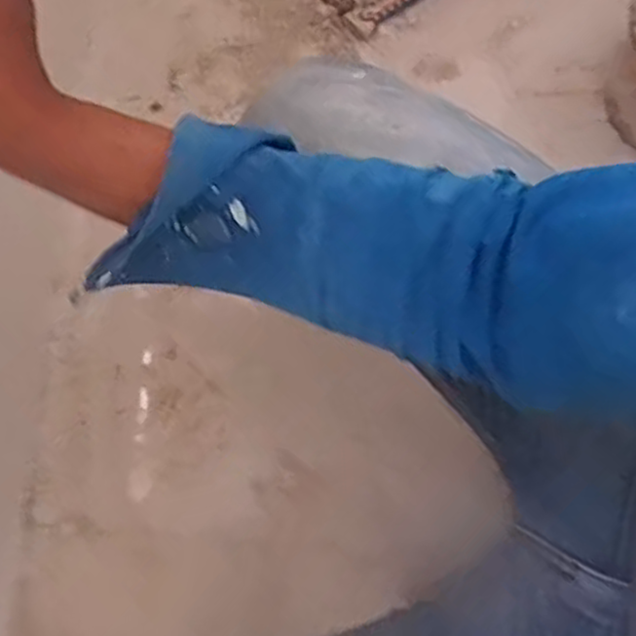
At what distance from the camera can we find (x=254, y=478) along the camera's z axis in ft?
2.704

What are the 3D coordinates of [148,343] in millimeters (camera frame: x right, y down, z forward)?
(-181, 27, 802)

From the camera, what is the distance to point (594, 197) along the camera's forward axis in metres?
0.317

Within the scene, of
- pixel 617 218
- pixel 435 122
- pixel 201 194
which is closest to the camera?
pixel 617 218

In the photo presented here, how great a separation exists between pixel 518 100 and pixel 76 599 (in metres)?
0.730

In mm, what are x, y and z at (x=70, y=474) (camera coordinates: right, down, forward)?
(-257, 162, 789)

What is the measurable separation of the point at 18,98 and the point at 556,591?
41.9cm

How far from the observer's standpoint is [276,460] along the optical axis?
2.703ft

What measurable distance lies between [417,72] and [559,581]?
0.592m

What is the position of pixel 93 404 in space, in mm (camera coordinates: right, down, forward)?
(-238, 92, 797)

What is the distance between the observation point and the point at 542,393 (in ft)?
1.179

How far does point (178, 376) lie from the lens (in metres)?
0.812

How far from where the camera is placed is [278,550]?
32.30 inches

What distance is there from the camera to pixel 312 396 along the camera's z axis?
823 mm

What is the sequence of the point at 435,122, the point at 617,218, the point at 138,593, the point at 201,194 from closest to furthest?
the point at 617,218 < the point at 201,194 < the point at 435,122 < the point at 138,593

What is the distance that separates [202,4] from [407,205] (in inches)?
24.33

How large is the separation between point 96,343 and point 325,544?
316 millimetres

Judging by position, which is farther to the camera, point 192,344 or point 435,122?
point 192,344

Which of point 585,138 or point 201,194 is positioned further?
point 585,138

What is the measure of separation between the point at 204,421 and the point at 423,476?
0.233m

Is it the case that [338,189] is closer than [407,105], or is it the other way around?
[338,189]

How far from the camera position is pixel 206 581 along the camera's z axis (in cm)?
80.9

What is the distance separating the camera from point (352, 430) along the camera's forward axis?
82.3 cm
